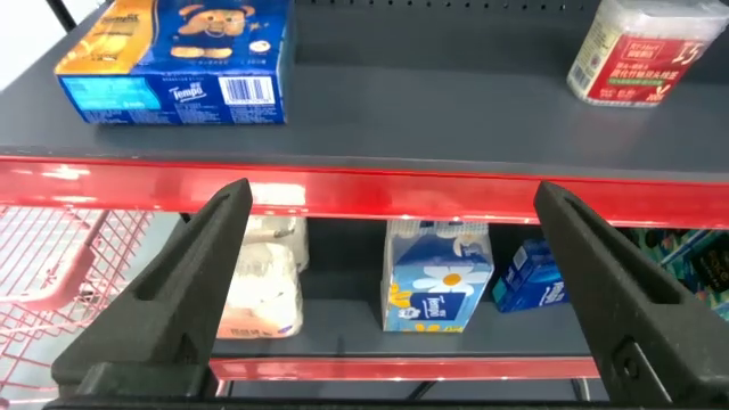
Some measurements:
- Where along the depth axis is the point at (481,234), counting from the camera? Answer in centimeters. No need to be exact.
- 50 centimetres.
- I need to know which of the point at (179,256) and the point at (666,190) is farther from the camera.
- The point at (666,190).
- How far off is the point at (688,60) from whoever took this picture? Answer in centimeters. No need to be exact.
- 31 centimetres.
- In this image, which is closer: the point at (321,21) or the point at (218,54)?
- The point at (218,54).
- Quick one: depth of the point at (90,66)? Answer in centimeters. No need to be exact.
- 26 centimetres.
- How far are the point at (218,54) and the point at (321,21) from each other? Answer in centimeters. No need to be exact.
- 21 centimetres.
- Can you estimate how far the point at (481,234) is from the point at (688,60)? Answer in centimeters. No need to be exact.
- 27 centimetres.
